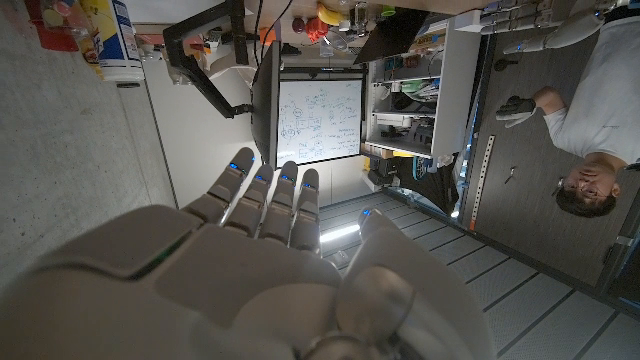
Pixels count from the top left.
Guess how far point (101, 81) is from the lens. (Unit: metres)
1.043
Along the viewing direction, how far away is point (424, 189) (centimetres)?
254.3
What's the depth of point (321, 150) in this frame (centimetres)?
239.2
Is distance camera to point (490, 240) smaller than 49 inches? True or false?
false
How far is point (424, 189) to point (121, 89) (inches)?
108.2
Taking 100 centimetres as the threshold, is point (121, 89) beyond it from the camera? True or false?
true
